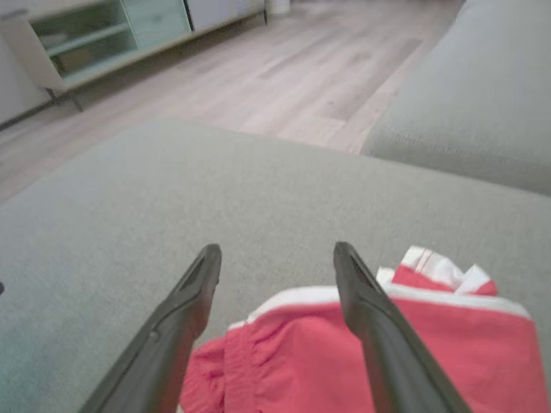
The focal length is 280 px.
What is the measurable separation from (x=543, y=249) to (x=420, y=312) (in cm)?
15.8

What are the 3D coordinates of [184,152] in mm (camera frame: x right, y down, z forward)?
(-140, -83, 440)

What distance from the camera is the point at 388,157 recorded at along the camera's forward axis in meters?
0.503

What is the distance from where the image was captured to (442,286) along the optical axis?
0.204m

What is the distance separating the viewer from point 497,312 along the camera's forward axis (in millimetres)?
163

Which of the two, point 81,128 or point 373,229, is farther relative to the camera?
point 81,128

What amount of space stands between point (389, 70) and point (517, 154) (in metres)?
1.403

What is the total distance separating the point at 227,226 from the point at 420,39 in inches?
88.20

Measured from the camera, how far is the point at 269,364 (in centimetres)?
15.7

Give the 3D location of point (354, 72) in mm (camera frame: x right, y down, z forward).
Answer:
(443, -745, 1629)

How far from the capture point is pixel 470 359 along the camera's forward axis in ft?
0.504

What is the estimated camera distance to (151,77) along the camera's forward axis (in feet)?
6.668

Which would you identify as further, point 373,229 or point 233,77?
point 233,77

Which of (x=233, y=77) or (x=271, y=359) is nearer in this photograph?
(x=271, y=359)

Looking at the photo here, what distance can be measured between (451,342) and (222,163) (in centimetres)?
33.1

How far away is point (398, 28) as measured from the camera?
7.276 ft

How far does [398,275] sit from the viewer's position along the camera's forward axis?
8.53 inches

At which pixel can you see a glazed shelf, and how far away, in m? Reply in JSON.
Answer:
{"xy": [94, 38], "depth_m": 1.695}
